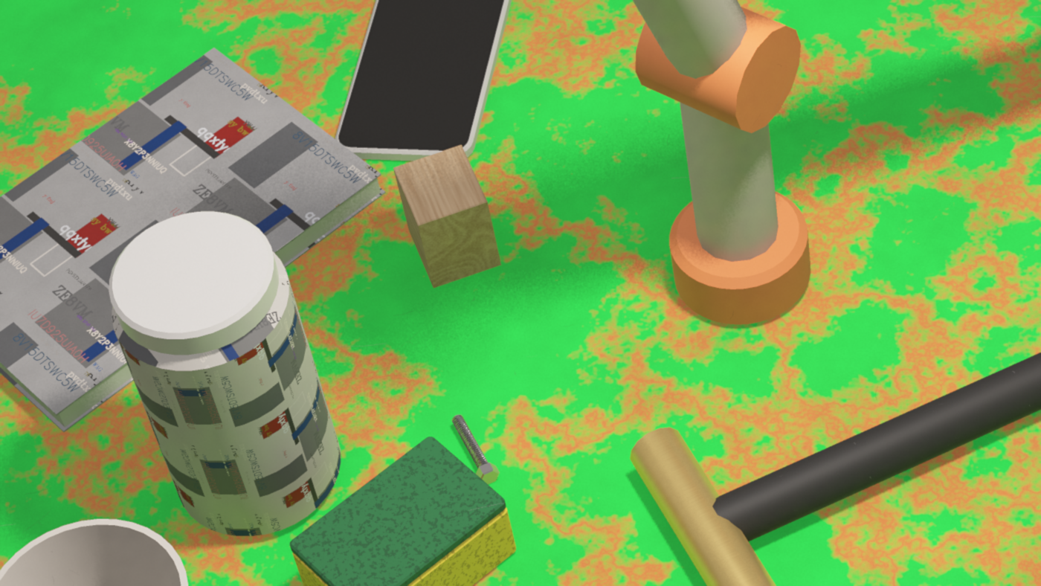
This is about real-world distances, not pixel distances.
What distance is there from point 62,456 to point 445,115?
0.912 feet

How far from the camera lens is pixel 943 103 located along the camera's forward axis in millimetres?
1432

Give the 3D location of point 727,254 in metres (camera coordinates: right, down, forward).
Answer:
(0.101, -0.019, 1.332)

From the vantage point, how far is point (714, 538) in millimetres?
1240

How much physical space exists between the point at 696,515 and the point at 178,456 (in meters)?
0.24

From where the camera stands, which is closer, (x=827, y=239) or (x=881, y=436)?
(x=881, y=436)

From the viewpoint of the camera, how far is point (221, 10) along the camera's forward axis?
5.100 feet

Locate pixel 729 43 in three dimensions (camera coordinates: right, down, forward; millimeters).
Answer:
(93, -111, 1217)

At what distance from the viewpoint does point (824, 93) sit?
144.8cm

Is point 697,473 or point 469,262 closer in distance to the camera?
point 697,473

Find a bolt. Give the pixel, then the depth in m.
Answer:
[475,451], 1.315 m

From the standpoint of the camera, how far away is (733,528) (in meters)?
1.25

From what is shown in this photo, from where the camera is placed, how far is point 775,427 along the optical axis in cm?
131.0

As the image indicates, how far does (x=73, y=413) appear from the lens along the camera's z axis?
4.486 ft

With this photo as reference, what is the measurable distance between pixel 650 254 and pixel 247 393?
0.26 meters

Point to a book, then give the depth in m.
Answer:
[139, 185], 1.452 m

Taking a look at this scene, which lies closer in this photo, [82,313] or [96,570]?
[96,570]

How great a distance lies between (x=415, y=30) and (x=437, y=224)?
185mm

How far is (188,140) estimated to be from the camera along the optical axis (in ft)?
4.82
